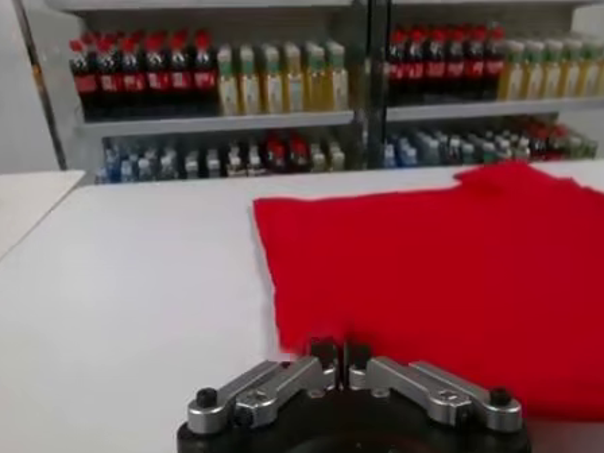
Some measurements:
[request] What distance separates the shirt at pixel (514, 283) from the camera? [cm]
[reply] 41.3 centimeters, roughly.
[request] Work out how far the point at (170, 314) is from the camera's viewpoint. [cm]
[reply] 41.2 centimeters from the camera.
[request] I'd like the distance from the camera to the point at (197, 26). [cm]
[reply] It's 160.7 centimeters away.
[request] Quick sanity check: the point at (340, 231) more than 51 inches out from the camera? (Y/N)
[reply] N
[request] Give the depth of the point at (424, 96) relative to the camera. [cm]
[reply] 153.9 centimeters or so.
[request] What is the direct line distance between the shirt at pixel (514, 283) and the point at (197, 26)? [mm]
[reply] Around 1527 millimeters.
